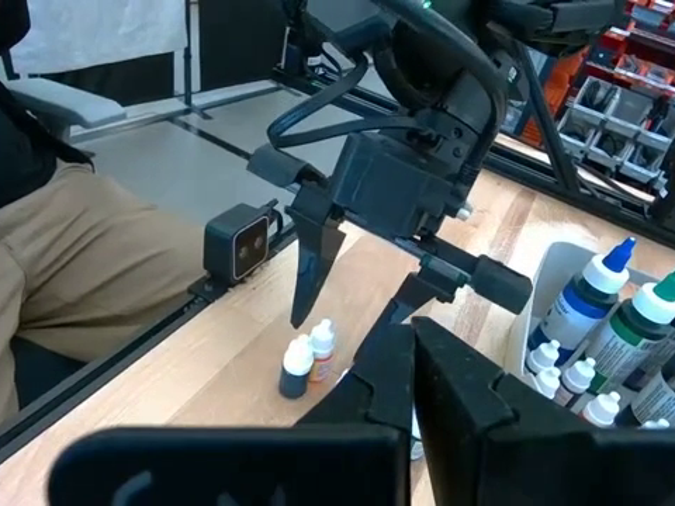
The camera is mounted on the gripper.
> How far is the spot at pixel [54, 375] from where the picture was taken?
588 millimeters
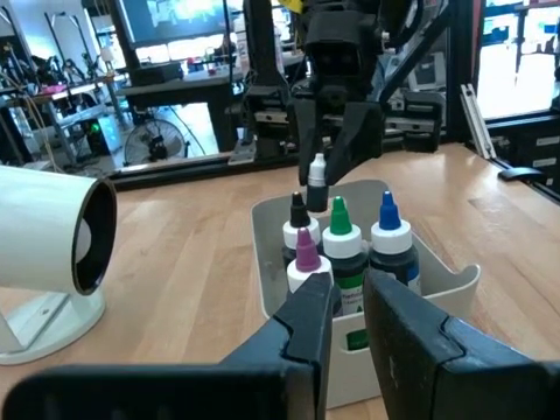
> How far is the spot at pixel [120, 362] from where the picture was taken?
329 millimeters
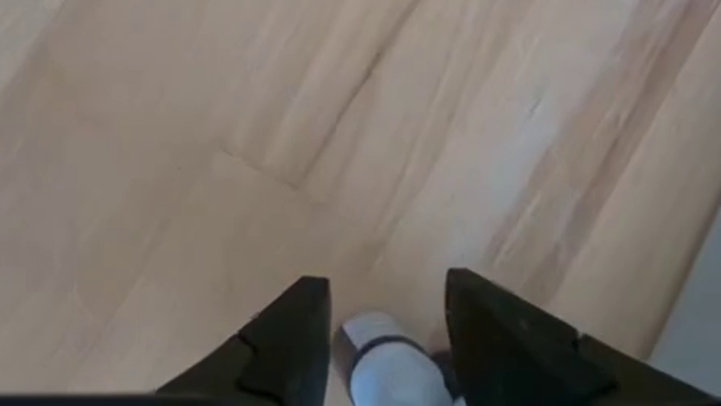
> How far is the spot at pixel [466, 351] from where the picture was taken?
94 millimeters
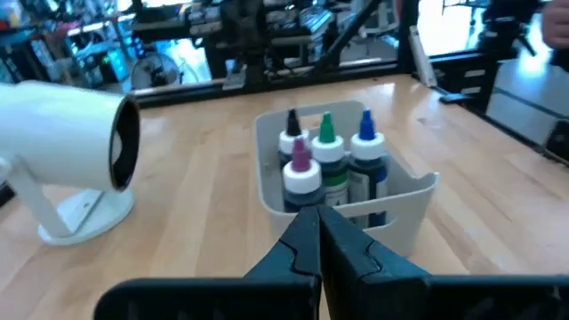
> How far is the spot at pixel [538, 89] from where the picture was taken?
2676 millimeters
